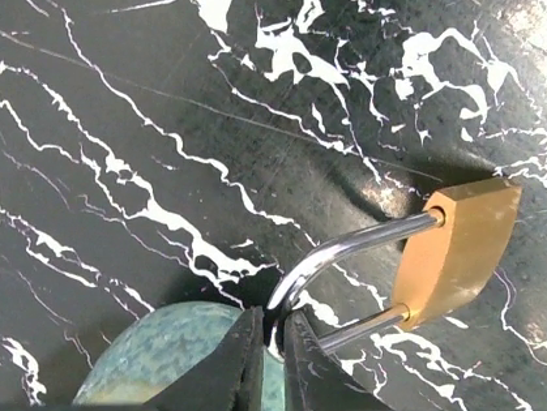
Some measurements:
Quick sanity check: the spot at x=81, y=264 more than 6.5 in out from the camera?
yes
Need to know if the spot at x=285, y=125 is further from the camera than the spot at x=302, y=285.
yes
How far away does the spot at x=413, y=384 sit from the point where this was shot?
Somewhere near 9.7 in.
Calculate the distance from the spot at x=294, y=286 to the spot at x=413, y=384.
Close to 5.5 in.
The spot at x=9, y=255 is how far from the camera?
It's roughly 11.2 in from the lens.
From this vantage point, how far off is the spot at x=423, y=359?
Maybe 9.4 in.
